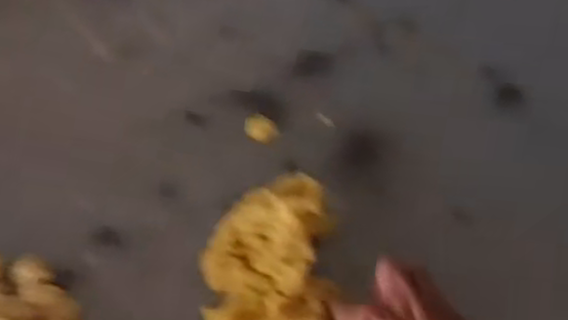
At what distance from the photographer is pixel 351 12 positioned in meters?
0.66

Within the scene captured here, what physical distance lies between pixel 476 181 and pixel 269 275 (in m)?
0.19

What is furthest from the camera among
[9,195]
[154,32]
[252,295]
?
[154,32]

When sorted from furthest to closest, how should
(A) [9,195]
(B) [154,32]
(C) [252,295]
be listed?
(B) [154,32]
(A) [9,195]
(C) [252,295]

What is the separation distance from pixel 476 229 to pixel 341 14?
0.22m

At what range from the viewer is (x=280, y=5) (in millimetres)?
672

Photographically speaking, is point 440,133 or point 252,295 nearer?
point 252,295

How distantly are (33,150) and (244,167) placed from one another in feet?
0.54

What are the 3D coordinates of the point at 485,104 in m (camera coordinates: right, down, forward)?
(0.166, -0.046, 0.621)

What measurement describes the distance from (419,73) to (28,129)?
320mm

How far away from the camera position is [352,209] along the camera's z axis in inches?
22.40

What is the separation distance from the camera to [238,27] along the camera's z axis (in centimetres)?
66.8

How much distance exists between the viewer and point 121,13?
0.67 meters

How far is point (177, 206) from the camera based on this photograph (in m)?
0.60

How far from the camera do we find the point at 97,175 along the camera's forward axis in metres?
0.61

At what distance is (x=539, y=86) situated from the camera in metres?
0.61

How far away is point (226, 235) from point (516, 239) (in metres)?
0.22

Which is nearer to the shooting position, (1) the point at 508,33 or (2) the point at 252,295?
(2) the point at 252,295

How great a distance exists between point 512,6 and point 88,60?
1.155 feet

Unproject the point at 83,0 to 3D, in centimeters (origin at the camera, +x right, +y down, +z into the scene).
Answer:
(-16.9, -13.5, 66.6)

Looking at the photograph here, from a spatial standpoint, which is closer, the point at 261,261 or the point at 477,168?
the point at 261,261

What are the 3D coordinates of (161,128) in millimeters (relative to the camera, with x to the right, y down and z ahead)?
(-98, -25, 623)

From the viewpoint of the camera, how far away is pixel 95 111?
0.63m
